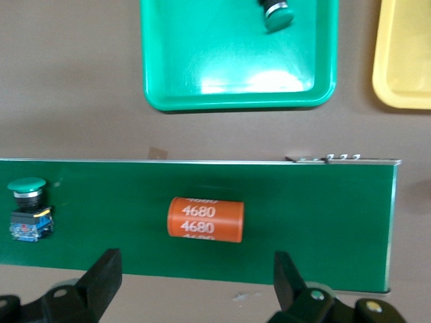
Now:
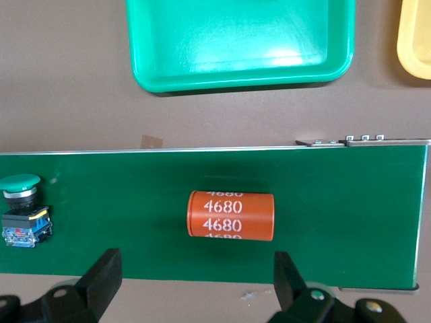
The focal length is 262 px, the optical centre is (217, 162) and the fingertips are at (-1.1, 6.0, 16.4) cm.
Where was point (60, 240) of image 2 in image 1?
[59, 237]
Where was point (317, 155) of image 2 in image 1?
[300, 170]
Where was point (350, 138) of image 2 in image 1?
[330, 156]
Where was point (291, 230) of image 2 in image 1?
[271, 234]
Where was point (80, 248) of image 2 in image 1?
[78, 245]
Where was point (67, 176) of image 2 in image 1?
[69, 181]
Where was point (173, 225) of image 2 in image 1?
[159, 226]
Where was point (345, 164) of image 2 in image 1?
[324, 179]
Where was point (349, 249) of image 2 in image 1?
[327, 254]
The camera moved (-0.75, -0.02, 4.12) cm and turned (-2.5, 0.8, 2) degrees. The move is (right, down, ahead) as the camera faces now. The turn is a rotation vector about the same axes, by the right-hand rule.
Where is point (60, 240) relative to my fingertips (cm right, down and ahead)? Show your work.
In image 1: (59, 237)
Lens distortion: too large to triangulate
Depth ~ 30.4 cm
Right of the camera ~ -18.5 cm
Down from the camera ~ 9.2 cm
Offset = (right, down, depth) - fingertips = (-18.5, 9.2, 30.4) - (-1.1, 6.0, 16.4) = (-17.4, 3.2, 14.0) cm
Between the fingers? no
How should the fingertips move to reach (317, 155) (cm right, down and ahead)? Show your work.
In image 1: (300, 170)
Lens distortion: small
Corrected for the turn = (300, 170) rotated by (2.5, -0.8, -2) degrees = (296, 156)
Disparity in x = 296 - 317 = -21 px
Pixels from centre = 296 - 217 = 79 px
Depth = (focal length * move right - pixels from centre * move ahead) / disparity = (262 * (-0.75) - 79 * 4.12) / (-21) = (-196.5 - 325.48) / (-21) = -521.98 / (-21) = 24.9 cm
Right of the camera = (x - centre x) * depth / focal length = (317 - 217) * 24.9 / 262 = 9.5 cm
Down from the camera = (y - centre y) * depth / focal length = (155 - 162) * 24.9 / 262 = -0.7 cm
Offset = (right, down, depth) - fingertips = (9.5, -0.7, 24.9) - (-1.1, 6.0, 16.4) = (10.6, -6.7, 8.5) cm
Between the fingers? no
